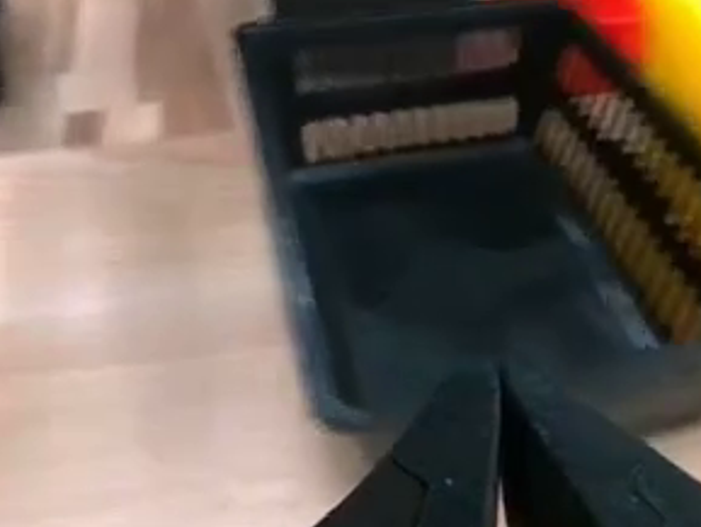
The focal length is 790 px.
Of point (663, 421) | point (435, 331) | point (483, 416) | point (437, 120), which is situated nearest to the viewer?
point (483, 416)

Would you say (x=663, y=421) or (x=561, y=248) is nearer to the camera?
(x=663, y=421)

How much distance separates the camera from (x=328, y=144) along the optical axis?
0.923ft

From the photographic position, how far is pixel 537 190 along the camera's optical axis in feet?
0.90

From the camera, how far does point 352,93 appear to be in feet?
0.89

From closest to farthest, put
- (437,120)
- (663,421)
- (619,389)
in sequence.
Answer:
(619,389) → (663,421) → (437,120)

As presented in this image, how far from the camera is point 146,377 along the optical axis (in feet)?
0.73

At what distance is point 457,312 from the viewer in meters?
0.24

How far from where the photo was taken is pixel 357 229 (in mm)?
263

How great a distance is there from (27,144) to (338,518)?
0.36 metres

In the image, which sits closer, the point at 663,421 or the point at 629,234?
the point at 663,421

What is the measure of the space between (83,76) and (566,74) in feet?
0.88

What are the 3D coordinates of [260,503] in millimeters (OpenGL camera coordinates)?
(-21, -58, -193)

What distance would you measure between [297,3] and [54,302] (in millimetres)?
201

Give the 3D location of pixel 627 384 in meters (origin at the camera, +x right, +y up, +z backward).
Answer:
(0.059, -0.026, -0.162)

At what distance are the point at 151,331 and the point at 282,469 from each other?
0.06m

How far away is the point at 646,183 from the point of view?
0.22 meters

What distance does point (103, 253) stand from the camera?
0.26m

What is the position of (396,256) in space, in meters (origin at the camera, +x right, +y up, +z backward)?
(0.016, 0.002, -0.254)

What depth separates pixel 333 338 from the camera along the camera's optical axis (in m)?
0.23

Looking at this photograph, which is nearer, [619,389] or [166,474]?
[619,389]

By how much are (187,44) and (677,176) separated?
0.31m

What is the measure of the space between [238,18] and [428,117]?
0.23 metres
